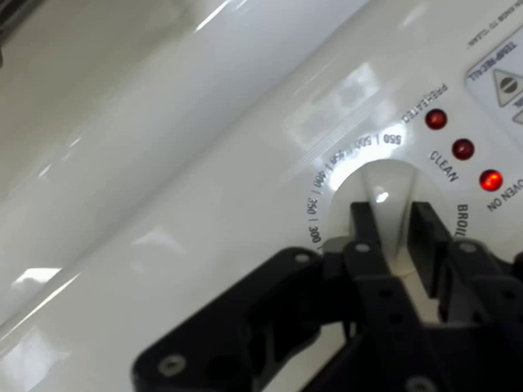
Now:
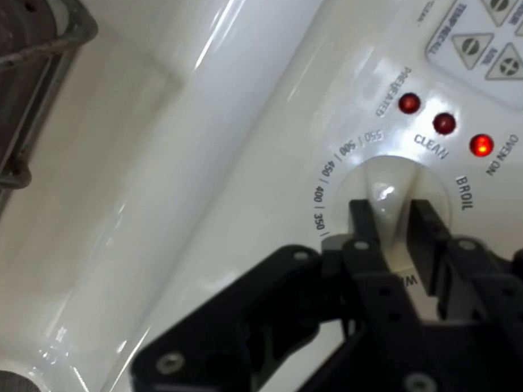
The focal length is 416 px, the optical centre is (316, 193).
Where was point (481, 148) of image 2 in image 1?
[489, 183]
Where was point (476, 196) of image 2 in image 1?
[471, 225]
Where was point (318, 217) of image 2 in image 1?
[312, 201]
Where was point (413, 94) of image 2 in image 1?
[442, 111]
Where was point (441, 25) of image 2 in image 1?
[488, 55]
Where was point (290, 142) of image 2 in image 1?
[307, 119]
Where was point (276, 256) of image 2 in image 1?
on the gripper
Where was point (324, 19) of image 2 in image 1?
[379, 10]
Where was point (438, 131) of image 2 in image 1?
[454, 154]
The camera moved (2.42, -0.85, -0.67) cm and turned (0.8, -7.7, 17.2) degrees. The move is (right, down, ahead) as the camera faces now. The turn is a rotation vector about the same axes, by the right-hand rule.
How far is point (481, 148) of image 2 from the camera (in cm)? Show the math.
Match in image 1: (489, 183)
Lens distortion: small
Corrected for the turn = (489, 183) rotated by (-0.8, 7.7, -17.2) degrees = (547, 125)
Parallax in x = 547 - 481 = 66 px
Pixels from centre = 547 - 316 = 231 px
Depth = (focal length * move right - pixels from centre * move ahead) / parallax = (416 * 2.42 - 231 * (-0.67)) / 66 = (1006.72 - (-154.77)) / 66 = 1161.49 / 66 = 17.6 cm
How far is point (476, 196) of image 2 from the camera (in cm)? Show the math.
Match in image 1: (471, 225)
Lens distortion: small
Corrected for the turn = (471, 225) rotated by (-0.8, 7.7, -17.2) degrees = (541, 174)
Parallax in x = 541 - 476 = 65 px
Pixels from centre = 541 - 316 = 225 px
Depth = (focal length * move right - pixels from centre * move ahead) / parallax = (416 * 2.42 - 225 * (-0.67)) / 65 = (1006.72 - (-150.75)) / 65 = 1157.47 / 65 = 17.8 cm
